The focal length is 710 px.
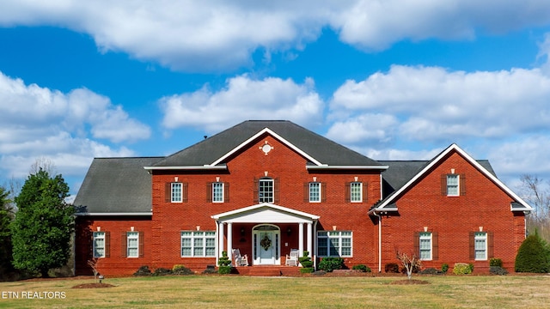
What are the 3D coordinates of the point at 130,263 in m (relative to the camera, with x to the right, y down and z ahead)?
(-8.53, 6.45, 42.09)

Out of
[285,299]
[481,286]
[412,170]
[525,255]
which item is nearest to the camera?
[285,299]

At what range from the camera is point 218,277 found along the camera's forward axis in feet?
117

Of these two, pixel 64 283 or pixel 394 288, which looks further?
pixel 64 283

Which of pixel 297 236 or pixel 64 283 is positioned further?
pixel 297 236

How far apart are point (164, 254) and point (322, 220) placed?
9.35 m

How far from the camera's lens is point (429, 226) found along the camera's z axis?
39.3 meters

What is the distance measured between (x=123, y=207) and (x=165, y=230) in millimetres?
3136

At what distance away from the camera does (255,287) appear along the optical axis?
29.1 metres

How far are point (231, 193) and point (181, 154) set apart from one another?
393 cm

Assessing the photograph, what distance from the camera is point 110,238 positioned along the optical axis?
4222cm

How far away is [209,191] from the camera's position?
41375mm

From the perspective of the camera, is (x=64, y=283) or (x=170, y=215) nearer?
(x=64, y=283)

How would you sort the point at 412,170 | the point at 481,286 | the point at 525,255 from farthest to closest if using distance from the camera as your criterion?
the point at 412,170 > the point at 525,255 > the point at 481,286

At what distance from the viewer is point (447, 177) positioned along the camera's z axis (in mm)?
39406

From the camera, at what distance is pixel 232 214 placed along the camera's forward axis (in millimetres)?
39094

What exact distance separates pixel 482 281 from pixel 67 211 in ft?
74.7

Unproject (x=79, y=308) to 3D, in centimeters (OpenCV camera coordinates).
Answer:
(-592, 467, 2162)

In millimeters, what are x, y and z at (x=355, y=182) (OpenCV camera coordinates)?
(4663, 1621, 41469)

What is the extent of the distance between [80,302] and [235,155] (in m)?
18.9

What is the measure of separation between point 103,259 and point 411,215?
1802 centimetres

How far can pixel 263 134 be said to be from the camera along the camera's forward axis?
41219 millimetres

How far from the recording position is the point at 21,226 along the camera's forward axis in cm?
3922
